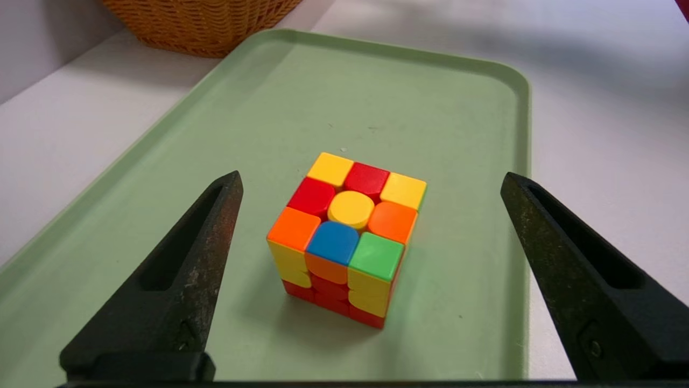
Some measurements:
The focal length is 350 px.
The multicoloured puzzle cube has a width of 5.5 cm.
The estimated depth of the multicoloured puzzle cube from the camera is 14.4 cm.
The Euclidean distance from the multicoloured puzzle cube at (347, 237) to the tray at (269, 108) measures 17.9 cm.
